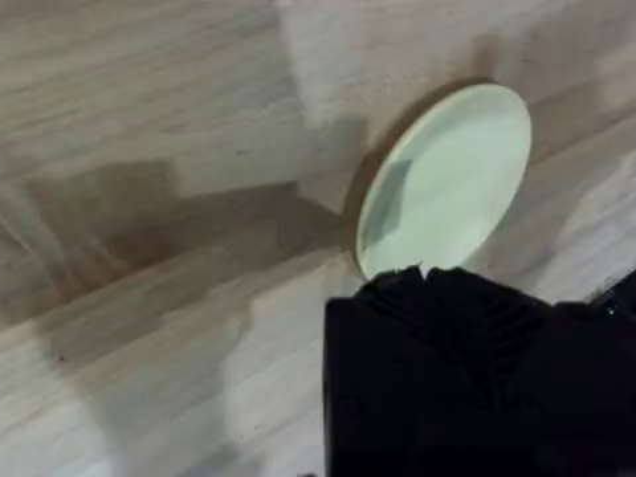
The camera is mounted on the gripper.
How far does the cream plate @ (444, 179) lie from the point of view of this shot? 24.1 centimeters.
hey which is further back, pixel (423, 121) or pixel (93, 133) Pixel (423, 121).
How far is it from pixel (423, 121) over to the cream plate @ (444, 179)? 4.7 centimeters.
I'm trying to figure out if pixel (517, 351) or pixel (610, 199) is closer to the camera. Which? Pixel (517, 351).
Roughly how far is pixel (117, 60) from pixel (517, 351) in the actual scene? 14.0 centimeters.
Distance of pixel (147, 27) from camera < 9 centimeters? No.
Tell me if pixel (117, 60) is beyond 30 centimeters from the camera. No.
Camera distance of pixel (468, 305)? 16.7 centimeters.
